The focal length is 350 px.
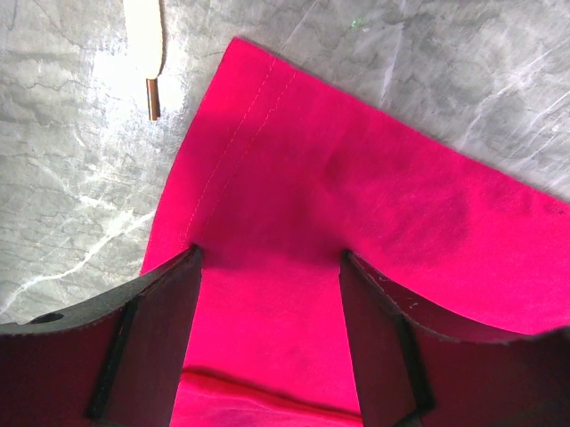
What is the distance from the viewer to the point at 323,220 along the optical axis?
140 mm

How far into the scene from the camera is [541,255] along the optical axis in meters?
0.15

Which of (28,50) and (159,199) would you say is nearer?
(28,50)

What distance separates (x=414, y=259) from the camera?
151 millimetres

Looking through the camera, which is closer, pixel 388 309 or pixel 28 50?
pixel 388 309

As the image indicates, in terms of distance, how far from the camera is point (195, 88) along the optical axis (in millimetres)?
111

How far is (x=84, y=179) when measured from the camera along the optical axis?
0.432 ft

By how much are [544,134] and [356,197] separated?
0.07 meters

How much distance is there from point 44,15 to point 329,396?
23.2cm

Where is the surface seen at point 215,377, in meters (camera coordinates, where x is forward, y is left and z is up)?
(0.207, 0.040, -0.097)

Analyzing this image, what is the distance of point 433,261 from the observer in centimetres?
15.1

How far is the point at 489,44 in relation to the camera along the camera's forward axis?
10.2 cm

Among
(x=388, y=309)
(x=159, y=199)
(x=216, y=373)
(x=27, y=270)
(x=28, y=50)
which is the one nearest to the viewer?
(x=388, y=309)

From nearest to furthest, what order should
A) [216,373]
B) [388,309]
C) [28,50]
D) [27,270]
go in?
1. [388,309]
2. [28,50]
3. [27,270]
4. [216,373]

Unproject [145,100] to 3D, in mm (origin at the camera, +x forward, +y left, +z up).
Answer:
(114, 45, 38)

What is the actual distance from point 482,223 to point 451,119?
48mm

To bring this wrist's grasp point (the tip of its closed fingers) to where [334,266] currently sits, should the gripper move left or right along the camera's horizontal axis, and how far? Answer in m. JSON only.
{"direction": "right", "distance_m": 0.028}

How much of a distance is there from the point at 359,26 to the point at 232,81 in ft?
0.13

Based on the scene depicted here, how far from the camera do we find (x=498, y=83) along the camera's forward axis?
108 millimetres

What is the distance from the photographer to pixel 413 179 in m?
0.13

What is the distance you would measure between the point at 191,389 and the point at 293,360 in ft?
0.20

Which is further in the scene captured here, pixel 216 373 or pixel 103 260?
pixel 216 373

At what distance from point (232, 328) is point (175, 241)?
0.06 meters

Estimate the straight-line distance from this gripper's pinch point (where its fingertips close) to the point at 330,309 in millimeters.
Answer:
47

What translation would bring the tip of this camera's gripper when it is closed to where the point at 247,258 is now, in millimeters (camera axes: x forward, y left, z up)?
(3, 10, -1)

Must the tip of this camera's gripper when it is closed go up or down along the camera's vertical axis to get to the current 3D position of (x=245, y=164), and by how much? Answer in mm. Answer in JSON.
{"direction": "up", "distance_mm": 36}

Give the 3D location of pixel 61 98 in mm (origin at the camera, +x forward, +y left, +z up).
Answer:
(114, 73, 39)
